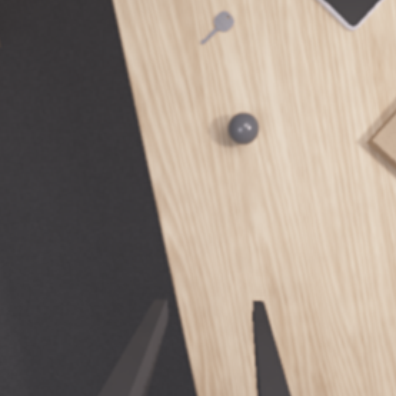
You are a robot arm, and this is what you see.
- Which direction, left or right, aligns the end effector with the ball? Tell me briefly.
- For the ball, it's right.
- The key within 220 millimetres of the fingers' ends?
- No
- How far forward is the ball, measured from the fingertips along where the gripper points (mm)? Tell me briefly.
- Around 312 millimetres to go.
